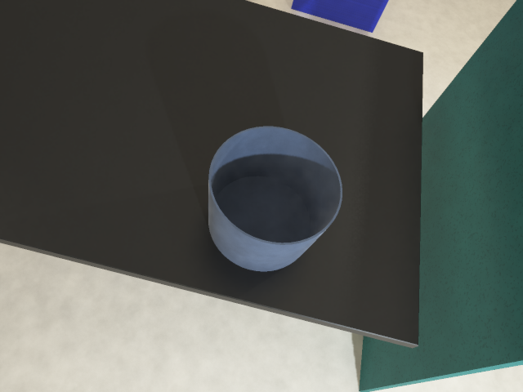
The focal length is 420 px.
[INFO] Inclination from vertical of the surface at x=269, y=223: 90°
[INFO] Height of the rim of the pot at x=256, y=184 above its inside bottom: 169 mm
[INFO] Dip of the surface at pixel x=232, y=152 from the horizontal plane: 87°
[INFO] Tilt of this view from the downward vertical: 30°
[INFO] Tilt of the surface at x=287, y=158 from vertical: 3°
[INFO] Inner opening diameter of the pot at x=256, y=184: 242 mm
